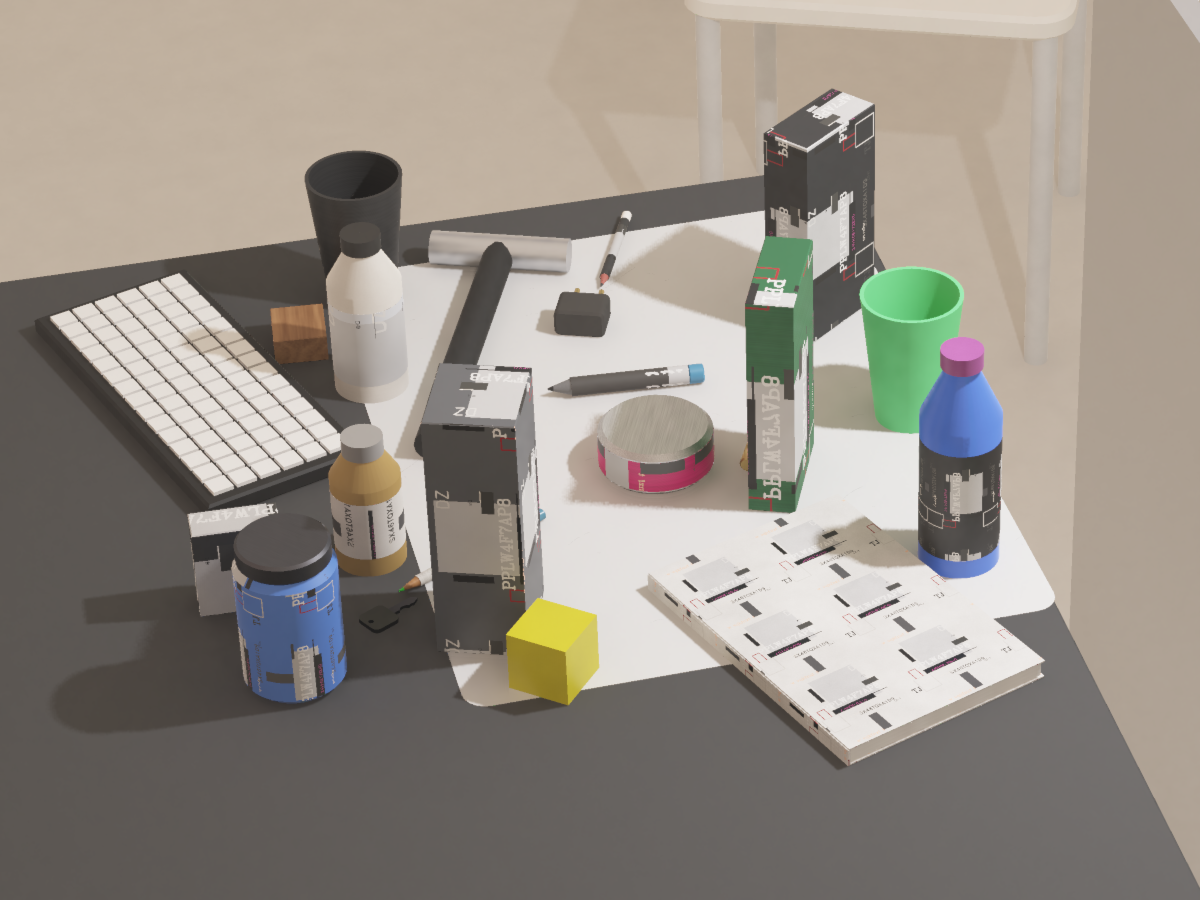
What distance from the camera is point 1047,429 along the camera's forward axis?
4.587 m

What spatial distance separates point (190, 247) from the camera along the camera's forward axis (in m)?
4.977

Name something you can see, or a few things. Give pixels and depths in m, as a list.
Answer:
- bottle (366, 319): 2.985 m

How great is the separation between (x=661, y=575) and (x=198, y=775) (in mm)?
363

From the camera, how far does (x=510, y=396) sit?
8.815 feet

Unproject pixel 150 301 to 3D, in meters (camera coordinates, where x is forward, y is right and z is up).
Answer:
(3.131, -0.349, 0.115)

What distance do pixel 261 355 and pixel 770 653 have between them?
1.765 ft

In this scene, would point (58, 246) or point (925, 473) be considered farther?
point (58, 246)

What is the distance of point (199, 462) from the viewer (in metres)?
2.944

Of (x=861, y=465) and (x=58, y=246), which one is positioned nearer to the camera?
(x=861, y=465)

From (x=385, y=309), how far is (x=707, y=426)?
0.852 feet

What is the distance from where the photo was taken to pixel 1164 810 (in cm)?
341.3

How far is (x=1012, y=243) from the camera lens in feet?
16.126

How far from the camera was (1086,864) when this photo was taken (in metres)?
2.569

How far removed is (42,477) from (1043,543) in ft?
5.579

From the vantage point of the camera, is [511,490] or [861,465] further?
[861,465]

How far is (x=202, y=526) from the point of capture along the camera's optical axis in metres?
2.787

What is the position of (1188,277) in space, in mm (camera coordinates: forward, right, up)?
(3124, 456, 134)
